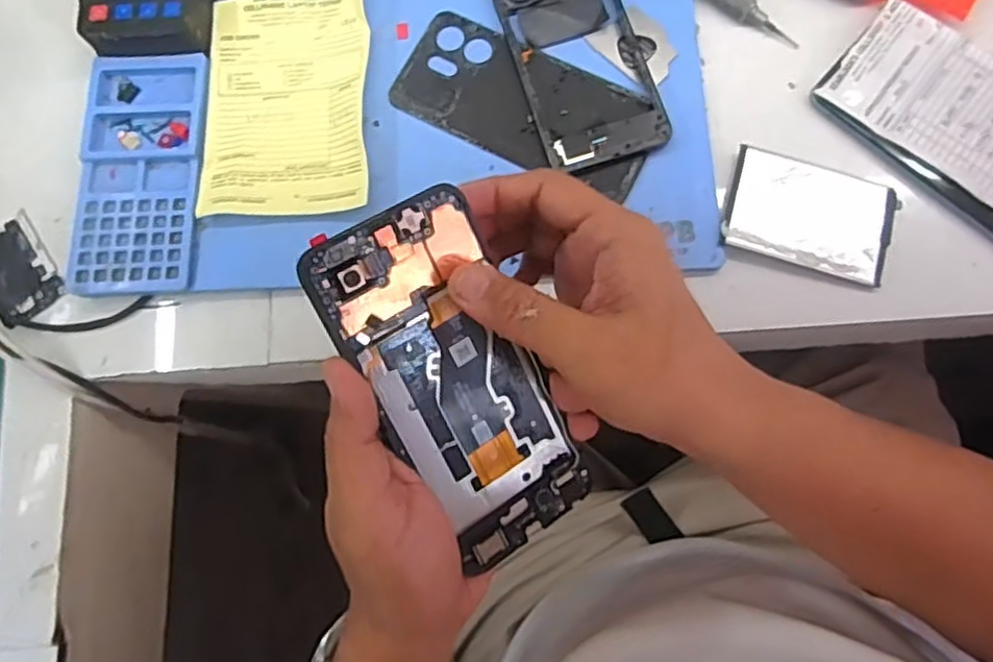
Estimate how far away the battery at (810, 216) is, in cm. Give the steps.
Edges: (726, 192), (889, 241)
Real size parallel to the image plane ≈ 10.0 cm
Size in the image = √((889 − 726)² + (241 − 192)²) = 170 px
Focal length ≈ 690 px
Distance = focal length × real size ÷ size in the image = 690 × 10.0 ÷ 170 = 40.6 cm
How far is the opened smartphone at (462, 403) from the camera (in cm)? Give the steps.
Edges: (371, 216), (523, 546)
Real size parallel to the image plane ≈ 15.6 cm
Size in the image = √((523 − 371)² + (546 − 216)²) = 363 px
Distance = focal length × real size ÷ size in the image = 690 × 15.6 ÷ 363 = 29.7 cm
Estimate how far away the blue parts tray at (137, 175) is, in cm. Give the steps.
Edges: (148, 58), (127, 295)
Real size parallel to the image plane ≈ 14.4 cm
Size in the image = √((148 − 127)² + (295 − 58)²) = 238 px
Distance = focal length × real size ÷ size in the image = 690 × 14.4 ÷ 238 = 41.7 cm
